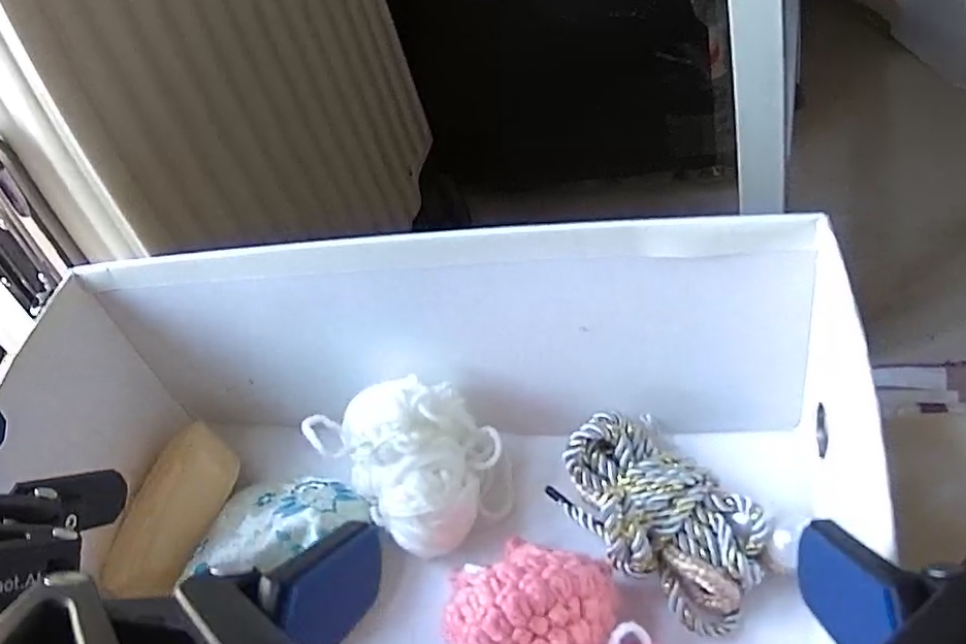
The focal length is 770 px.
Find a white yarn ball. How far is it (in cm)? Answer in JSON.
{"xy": [416, 461], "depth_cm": 27.2}
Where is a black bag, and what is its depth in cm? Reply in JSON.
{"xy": [571, 59], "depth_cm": 58.7}
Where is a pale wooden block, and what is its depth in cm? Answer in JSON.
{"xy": [173, 513], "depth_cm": 28.8}
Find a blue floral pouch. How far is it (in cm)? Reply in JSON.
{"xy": [282, 518], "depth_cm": 27.6}
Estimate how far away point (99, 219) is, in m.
0.305
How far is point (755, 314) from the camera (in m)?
0.244
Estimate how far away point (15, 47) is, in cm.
23.2
